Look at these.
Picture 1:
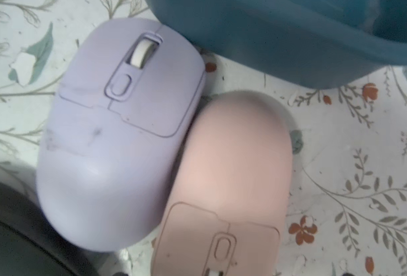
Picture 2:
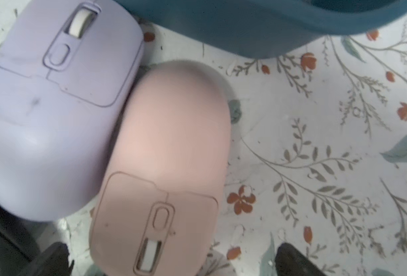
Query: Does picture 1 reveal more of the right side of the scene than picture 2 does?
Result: no
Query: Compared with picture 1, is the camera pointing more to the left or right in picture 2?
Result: right
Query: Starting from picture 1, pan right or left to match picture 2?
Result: right
